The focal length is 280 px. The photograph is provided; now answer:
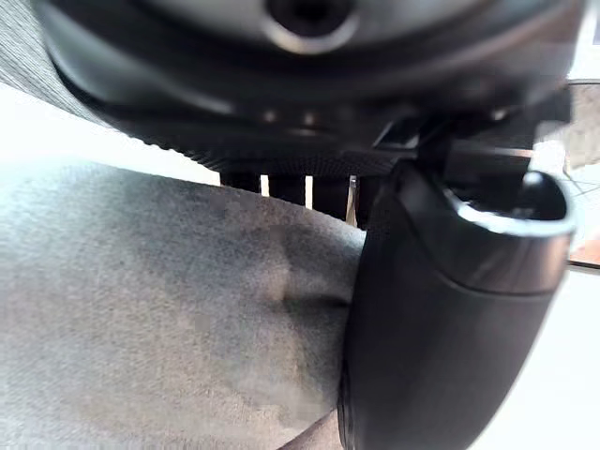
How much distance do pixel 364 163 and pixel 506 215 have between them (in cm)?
3.3

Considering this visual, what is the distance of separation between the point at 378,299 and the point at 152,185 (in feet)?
0.193

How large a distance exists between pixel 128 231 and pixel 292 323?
4.4 centimetres

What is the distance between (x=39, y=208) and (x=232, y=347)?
0.053 meters

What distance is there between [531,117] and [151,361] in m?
0.091

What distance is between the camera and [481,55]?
41 mm

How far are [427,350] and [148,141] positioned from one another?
7.3 cm

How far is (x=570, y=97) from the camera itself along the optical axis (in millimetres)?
47

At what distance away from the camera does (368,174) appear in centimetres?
8.1

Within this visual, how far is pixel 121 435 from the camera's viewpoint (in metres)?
0.063

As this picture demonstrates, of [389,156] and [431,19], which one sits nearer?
[431,19]

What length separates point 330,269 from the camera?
7.1 centimetres

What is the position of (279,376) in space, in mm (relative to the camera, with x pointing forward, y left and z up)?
(71, 8, -35)

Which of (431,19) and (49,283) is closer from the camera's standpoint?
(431,19)

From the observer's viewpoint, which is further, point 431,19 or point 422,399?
point 422,399

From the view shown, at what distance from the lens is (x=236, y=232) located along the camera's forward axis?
67mm

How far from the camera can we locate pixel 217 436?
7.0 centimetres

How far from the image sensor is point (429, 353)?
0.174 ft

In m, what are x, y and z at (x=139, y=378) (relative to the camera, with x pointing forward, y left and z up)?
(0.062, 0.038, -0.031)

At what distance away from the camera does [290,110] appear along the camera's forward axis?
1.95 inches

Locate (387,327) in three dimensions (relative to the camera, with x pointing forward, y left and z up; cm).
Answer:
(5.9, -1.6, -1.8)
